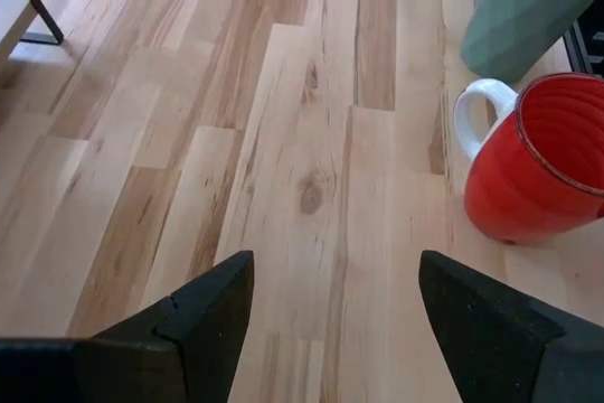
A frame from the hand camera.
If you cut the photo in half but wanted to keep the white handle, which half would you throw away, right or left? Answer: left
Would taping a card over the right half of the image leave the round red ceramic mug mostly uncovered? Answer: no
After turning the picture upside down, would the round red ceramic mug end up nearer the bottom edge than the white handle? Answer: no
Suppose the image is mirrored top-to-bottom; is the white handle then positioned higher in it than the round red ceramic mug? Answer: no
